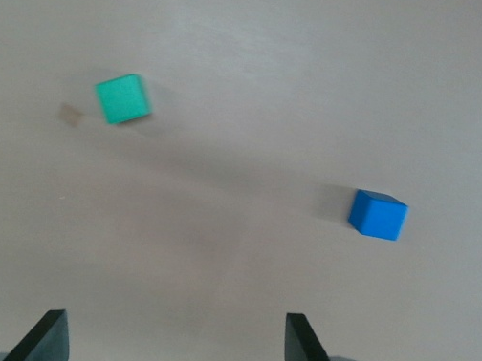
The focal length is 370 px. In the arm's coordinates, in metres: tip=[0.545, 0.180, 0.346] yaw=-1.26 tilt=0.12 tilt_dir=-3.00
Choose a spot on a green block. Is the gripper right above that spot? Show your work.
Green block: pixel (122, 98)
Spot straight below the gripper: (198, 169)
Offset right in the picture ≈ -0.086 m
Offset up in the picture ≈ 0.096 m
Picture right, in the arm's axes = (cos(yaw), sin(yaw)) = (cos(-1.26), sin(-1.26)) = (0.306, -0.952)
Picture up, in the arm's axes = (-sin(yaw), cos(yaw)) = (0.952, 0.306)
Move = offset right × picture right + offset up × picture up = -0.086 × (0.306, -0.952) + 0.096 × (0.952, 0.306) = (0.065, 0.111) m
Goal = tip + move = (0.545, 0.180) + (0.065, 0.111) = (0.610, 0.291) m
Distance to move = √(0.065² + 0.111²) = 0.129 m
Lined up (within 0.02 m)? 0.129 ≥ 0.02, so no
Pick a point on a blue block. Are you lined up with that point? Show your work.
Blue block: pixel (379, 214)
Spot straight below the gripper: (198, 169)
Offset right in the picture ≈ 0.230 m
Offset up in the picture ≈ -0.051 m
Picture right, in the arm's axes = (cos(yaw), sin(yaw)) = (cos(-1.26), sin(-1.26)) = (0.306, -0.952)
Picture up, in the arm's axes = (-sin(yaw), cos(yaw)) = (0.952, 0.306)
Move = offset right × picture right + offset up × picture up = 0.230 × (0.306, -0.952) + (-0.051) × (0.952, 0.306) = (0.022, -0.235) m
Goal = tip + move = (0.545, 0.180) + (0.022, -0.235) = (0.567, -0.055) m
Distance to move = √(0.022² + (-0.235)²) = 0.236 m
Lined up (within 0.02 m)? 0.236 ≥ 0.02, so no
